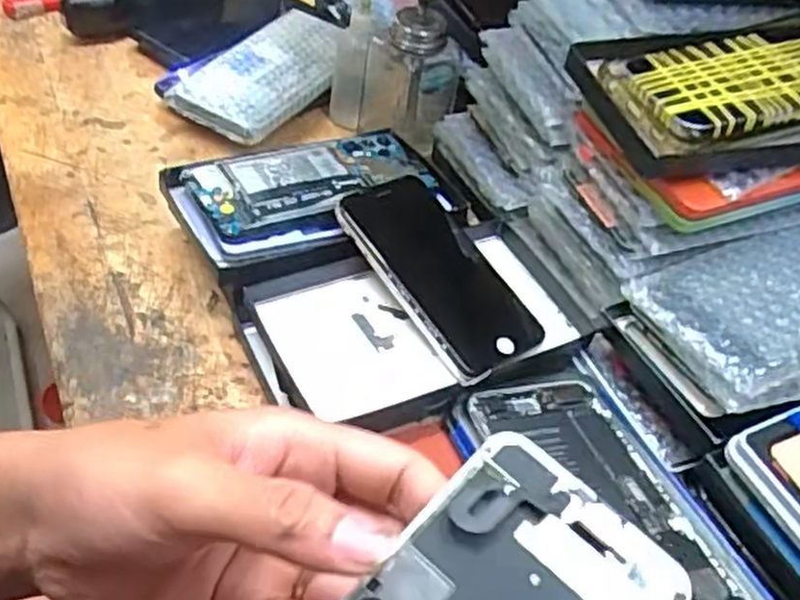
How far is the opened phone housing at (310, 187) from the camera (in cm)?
48.3
